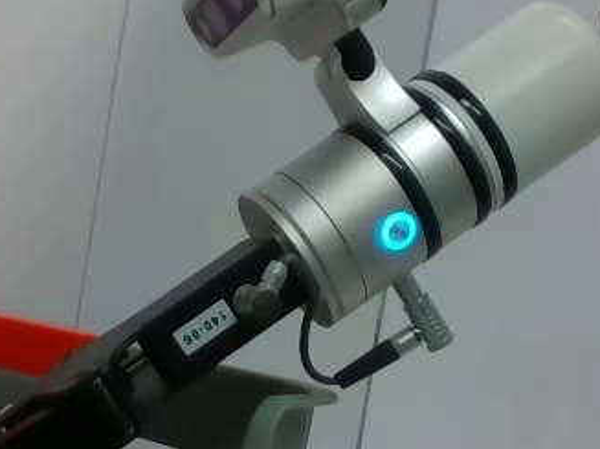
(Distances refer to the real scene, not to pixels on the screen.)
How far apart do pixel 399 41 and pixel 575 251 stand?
22.4cm

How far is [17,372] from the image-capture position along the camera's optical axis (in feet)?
1.573

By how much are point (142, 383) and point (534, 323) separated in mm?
586

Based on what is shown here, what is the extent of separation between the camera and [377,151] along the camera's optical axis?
0.421 m

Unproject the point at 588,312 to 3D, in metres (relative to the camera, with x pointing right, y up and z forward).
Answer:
(0.227, -0.071, 0.902)

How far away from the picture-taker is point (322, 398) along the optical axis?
0.374 m

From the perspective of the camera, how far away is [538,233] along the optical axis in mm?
926

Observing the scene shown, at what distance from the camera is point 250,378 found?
0.419 metres

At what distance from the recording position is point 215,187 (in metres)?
0.748

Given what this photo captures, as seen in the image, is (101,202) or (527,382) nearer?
(101,202)

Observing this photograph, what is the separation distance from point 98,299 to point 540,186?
421 mm

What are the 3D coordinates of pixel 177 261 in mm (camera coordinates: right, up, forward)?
(-80, -24, 721)

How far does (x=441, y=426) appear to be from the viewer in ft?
3.084

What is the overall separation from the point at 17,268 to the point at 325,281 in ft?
0.828

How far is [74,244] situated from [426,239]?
0.275 metres

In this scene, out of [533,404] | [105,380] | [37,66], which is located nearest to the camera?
[105,380]

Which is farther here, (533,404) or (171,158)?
(533,404)

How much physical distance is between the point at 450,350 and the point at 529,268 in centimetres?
9.4

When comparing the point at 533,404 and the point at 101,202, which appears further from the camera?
the point at 533,404

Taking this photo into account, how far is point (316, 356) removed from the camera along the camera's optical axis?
0.892 metres

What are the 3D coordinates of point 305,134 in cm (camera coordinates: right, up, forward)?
(0.4, 6.7, 83.8)

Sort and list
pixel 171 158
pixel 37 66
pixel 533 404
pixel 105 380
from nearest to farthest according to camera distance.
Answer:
pixel 105 380, pixel 37 66, pixel 171 158, pixel 533 404

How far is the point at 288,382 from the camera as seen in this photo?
412 millimetres
